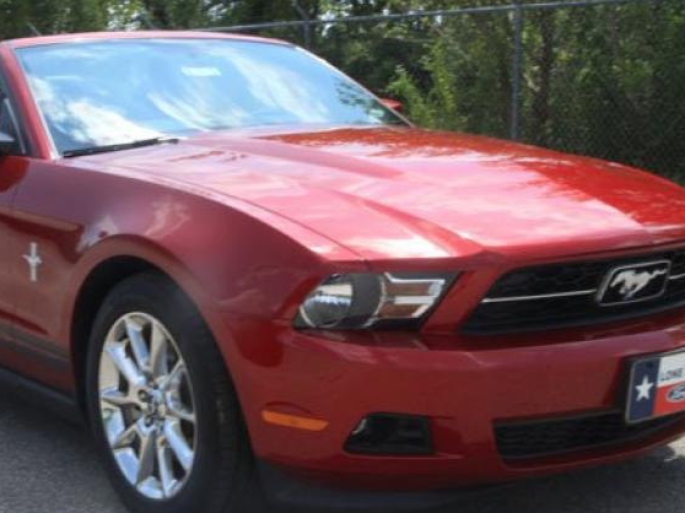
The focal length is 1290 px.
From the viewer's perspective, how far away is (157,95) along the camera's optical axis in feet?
15.7

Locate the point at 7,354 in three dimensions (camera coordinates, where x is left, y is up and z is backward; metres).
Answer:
(1.19, -0.35, -4.49)

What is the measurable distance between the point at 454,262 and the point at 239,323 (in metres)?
0.58

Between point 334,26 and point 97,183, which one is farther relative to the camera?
point 334,26

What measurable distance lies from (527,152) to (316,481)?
1.62m

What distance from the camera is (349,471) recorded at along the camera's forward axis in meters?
3.32

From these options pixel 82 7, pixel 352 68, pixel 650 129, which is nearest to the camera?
pixel 650 129

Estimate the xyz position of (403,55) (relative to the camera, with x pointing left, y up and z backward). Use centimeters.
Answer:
(-66, 219, -1423)

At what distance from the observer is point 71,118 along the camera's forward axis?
4.54m

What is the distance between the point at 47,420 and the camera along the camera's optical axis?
5.10m

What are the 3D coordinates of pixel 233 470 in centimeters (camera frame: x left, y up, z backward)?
(30, -59, -352)

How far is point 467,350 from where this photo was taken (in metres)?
3.25

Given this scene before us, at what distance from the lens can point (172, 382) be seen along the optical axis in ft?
12.1

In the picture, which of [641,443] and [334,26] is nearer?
[641,443]

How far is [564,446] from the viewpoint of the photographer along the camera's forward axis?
3436 mm

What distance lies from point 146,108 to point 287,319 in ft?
5.47

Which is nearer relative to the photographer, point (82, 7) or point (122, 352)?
point (122, 352)

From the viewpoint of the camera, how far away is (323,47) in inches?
599

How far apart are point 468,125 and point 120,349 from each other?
10128mm

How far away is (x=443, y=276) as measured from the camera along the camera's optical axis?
327cm

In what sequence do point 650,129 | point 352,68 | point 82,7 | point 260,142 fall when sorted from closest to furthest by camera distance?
point 260,142 < point 650,129 < point 352,68 < point 82,7

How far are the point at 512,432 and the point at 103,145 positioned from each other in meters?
1.87

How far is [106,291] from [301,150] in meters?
0.80
